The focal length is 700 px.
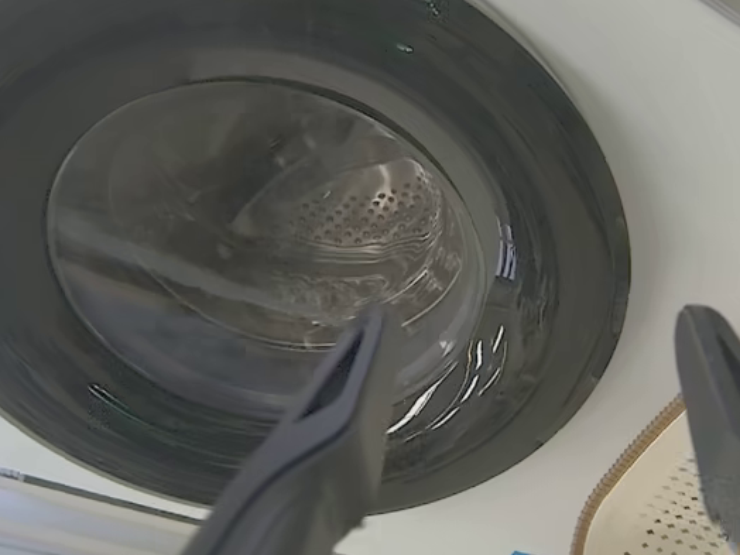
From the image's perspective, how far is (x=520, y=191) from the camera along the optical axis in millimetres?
397

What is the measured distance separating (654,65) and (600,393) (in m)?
0.268

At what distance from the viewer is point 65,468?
0.602 meters

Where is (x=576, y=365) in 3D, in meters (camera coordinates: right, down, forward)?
(0.139, 0.060, 0.469)

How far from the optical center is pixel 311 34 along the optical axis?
0.346 m

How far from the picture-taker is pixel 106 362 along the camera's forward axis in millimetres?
543

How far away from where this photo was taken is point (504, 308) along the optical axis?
465mm

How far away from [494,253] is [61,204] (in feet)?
0.888

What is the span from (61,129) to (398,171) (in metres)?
0.196

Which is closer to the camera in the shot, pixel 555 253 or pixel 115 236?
pixel 555 253

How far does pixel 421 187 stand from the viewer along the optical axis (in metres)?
0.480

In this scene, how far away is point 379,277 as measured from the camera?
1.768 feet

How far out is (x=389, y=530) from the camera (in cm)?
64.5

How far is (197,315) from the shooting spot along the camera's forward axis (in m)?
0.554

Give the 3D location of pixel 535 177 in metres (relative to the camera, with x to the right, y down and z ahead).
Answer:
(0.092, -0.056, 0.386)

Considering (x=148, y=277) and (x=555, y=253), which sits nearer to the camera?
(x=555, y=253)

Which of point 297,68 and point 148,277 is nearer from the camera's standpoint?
point 297,68

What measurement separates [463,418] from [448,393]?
0.072 ft

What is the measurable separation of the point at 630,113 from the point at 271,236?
264 mm

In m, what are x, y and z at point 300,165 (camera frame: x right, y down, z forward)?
(-0.046, -0.075, 0.482)

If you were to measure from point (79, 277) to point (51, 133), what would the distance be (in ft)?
0.394
